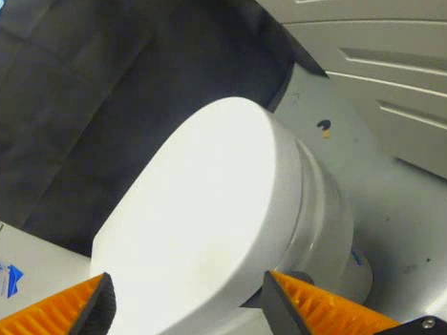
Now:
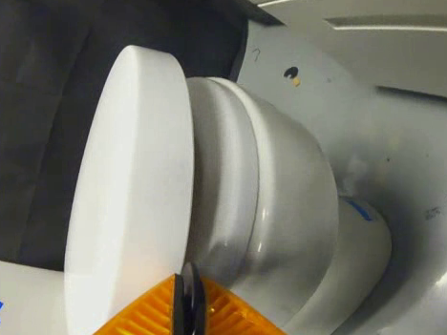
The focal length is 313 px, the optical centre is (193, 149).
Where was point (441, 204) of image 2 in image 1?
[419, 264]
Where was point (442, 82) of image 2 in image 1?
out of view
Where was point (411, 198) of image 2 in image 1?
[395, 254]
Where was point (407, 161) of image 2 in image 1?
[401, 222]
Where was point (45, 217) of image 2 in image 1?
[56, 197]
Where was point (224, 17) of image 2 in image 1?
[274, 55]
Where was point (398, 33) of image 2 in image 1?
[427, 125]
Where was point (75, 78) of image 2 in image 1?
[127, 78]
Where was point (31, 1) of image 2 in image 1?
out of view
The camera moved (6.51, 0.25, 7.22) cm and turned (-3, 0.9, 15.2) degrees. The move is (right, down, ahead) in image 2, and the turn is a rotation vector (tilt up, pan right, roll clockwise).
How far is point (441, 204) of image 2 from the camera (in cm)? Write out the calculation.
Match in image 1: (419, 264)
Lens distortion: too large to triangulate
Depth ≈ 32.3 cm
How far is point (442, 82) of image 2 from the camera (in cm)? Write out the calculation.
Match in image 1: out of view, so can't triangulate
Depth ≈ 26.1 cm
